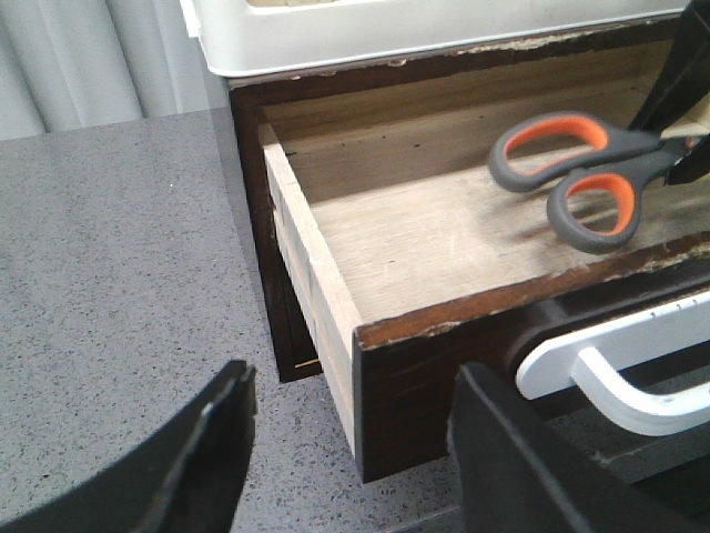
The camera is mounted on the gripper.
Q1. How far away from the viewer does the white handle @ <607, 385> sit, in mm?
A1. 173mm.

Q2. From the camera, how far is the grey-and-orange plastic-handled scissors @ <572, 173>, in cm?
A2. 27.4cm.

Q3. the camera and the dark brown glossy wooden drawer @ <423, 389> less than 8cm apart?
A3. No.

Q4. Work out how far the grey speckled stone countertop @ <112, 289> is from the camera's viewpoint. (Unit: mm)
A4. 469mm.

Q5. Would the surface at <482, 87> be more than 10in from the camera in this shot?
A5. Yes.

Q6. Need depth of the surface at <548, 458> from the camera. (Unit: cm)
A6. 7.7cm.

